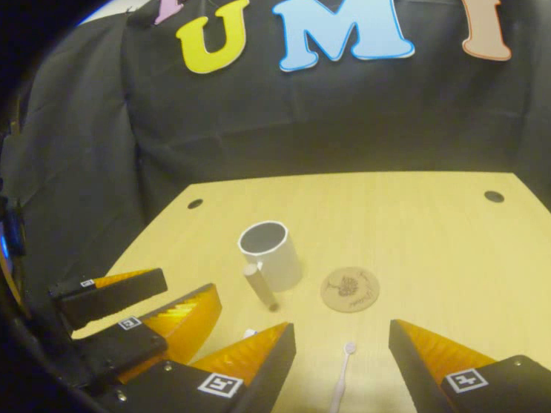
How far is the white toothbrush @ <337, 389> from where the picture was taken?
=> 19.0 cm.
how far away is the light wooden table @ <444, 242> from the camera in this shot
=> 34.6 cm.
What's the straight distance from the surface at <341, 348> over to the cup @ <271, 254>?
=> 16.9 cm.
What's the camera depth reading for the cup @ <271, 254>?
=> 31.4 cm.
